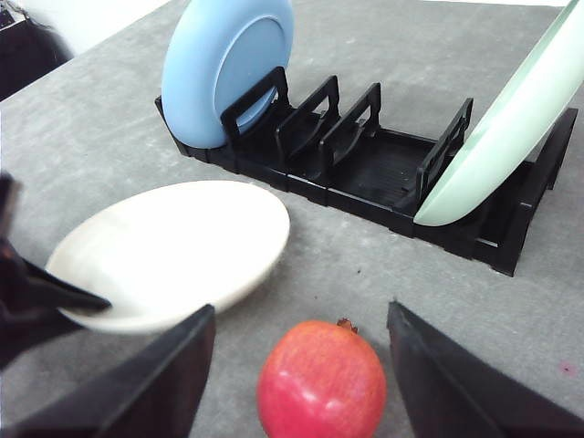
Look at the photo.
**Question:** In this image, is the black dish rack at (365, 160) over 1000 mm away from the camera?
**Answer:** No

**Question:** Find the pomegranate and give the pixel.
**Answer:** (322, 381)

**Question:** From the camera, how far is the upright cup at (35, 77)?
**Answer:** I can't tell, because I don't see any upright cup.

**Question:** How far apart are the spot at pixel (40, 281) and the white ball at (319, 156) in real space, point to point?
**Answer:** I can't tell, because I don't see any white ball.

